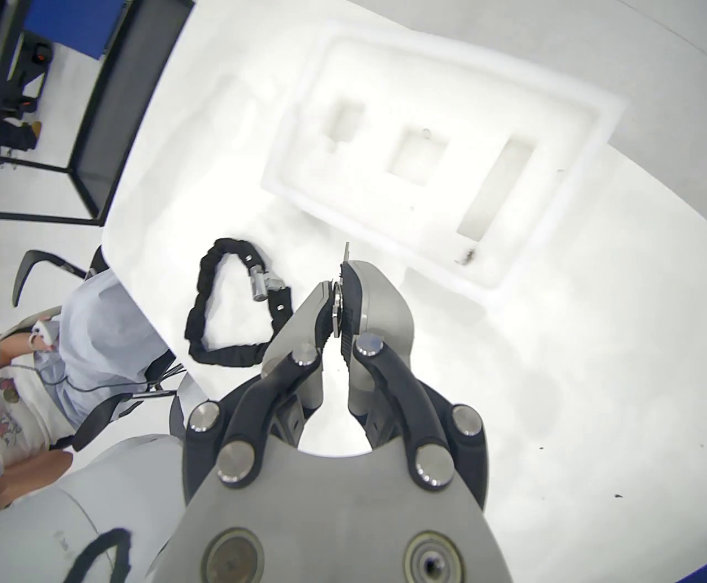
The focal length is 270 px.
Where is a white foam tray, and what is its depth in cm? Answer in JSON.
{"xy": [409, 140], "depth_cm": 27.0}
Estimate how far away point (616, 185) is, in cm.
22.6
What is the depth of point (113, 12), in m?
1.285
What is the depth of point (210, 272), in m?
0.403
